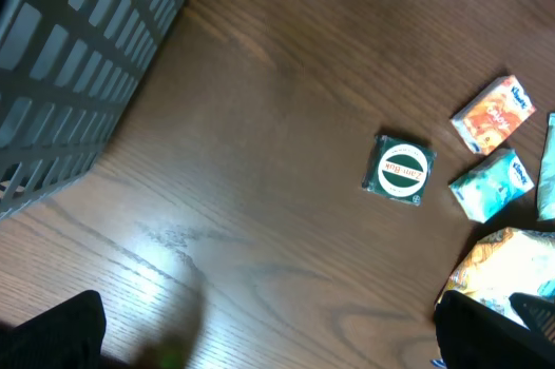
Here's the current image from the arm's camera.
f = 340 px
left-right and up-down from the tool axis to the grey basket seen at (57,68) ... left 4 inches; up 2 inches
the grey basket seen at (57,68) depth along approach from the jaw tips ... 4 inches
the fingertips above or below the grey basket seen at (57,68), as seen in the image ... below
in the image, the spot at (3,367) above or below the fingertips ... below
